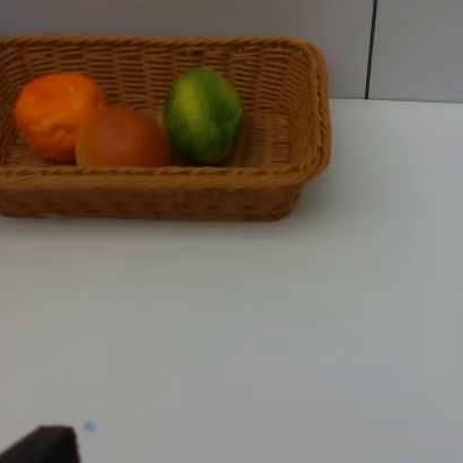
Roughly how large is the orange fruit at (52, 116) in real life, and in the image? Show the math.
Physical size ≈ 6.9 cm
Edge pixels: (33, 150), (77, 74)
Apparent size = √((77 − 33)² + (150 − 74)²) = 88 px
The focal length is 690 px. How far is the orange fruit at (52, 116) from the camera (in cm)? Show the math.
Distance from the camera = focal length × physical size ÷ apparent size = 690 × 6.9 ÷ 88 = 54.1 cm
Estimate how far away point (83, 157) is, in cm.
50.6
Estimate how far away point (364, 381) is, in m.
0.447
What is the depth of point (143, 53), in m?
0.600
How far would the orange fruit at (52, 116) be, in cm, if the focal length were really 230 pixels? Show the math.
Distance from the camera = focal length × physical size ÷ apparent size = 230 × 6.9 ÷ 88 = 18.0 cm
